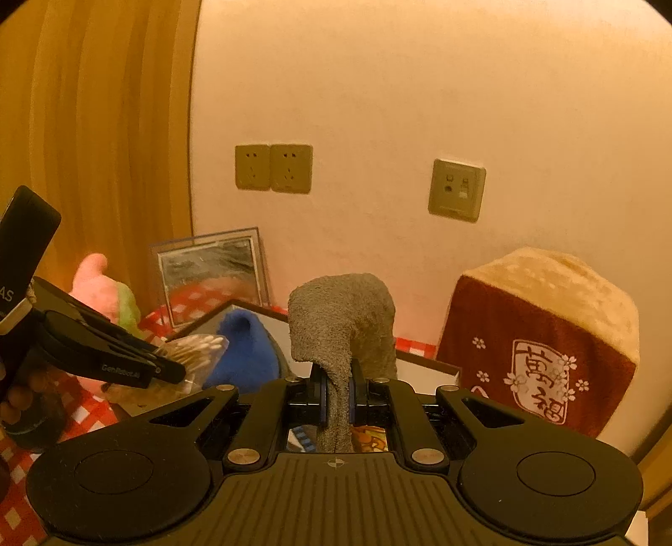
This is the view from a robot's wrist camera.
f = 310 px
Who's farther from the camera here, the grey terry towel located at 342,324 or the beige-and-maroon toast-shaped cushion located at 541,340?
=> beige-and-maroon toast-shaped cushion
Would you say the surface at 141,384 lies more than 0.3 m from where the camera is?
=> No
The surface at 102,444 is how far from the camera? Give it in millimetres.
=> 49
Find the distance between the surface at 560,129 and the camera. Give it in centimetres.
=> 35.0
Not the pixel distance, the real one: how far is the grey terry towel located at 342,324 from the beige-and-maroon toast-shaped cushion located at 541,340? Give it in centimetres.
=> 24.1
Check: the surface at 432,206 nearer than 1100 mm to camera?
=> Yes
